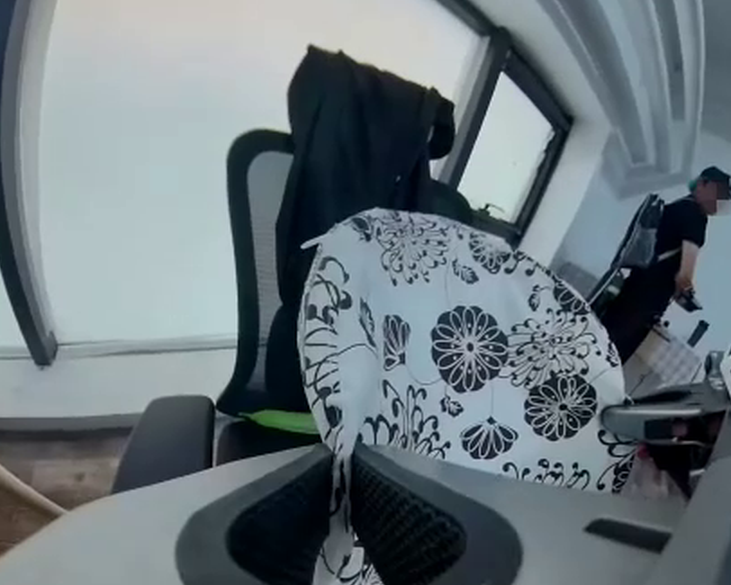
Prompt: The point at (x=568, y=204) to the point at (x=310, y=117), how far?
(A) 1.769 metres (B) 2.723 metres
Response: (A) 1.769 metres

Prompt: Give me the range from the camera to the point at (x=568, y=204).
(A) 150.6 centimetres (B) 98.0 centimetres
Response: (A) 150.6 centimetres

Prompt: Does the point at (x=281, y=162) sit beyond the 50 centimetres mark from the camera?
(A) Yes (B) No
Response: (B) No

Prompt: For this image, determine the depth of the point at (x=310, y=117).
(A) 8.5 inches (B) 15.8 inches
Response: (B) 15.8 inches

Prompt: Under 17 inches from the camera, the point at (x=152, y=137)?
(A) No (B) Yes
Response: (A) No

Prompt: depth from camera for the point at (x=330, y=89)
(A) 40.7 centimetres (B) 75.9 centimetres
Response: (A) 40.7 centimetres

